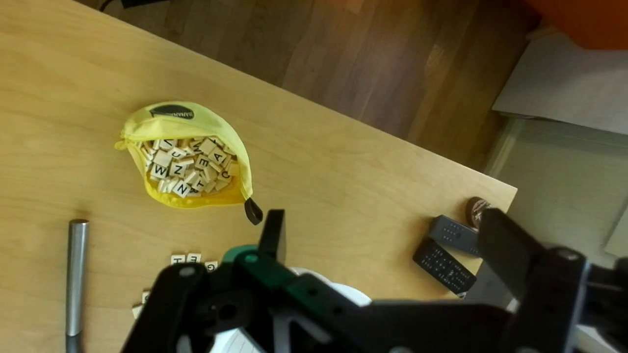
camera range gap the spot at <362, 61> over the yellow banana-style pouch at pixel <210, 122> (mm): 869
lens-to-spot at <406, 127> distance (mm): 1460
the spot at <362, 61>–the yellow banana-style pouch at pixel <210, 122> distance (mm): 988
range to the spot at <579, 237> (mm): 1216
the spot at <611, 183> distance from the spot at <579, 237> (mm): 200
